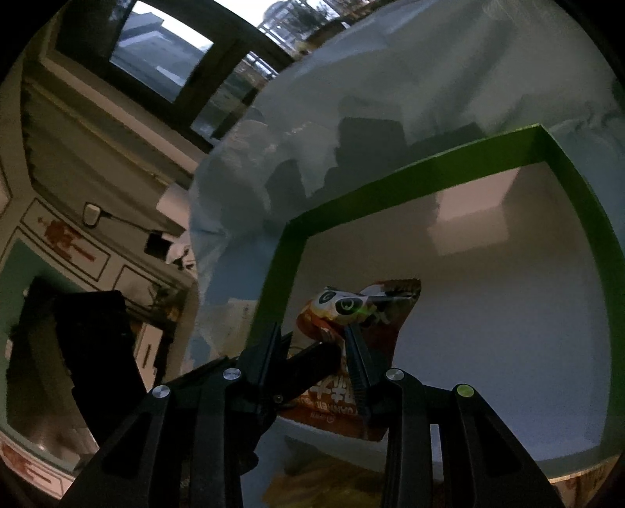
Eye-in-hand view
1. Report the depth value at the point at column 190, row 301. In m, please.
Looks like 2.095 m.
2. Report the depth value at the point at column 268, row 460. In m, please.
Looks like 0.197 m.
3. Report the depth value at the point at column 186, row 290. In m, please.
Looks like 2.313 m.
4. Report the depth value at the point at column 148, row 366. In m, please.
Looks like 1.682 m.
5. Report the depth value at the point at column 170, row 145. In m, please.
Looks like 1.007 m.
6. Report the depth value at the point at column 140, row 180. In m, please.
Looks like 1.065 m.
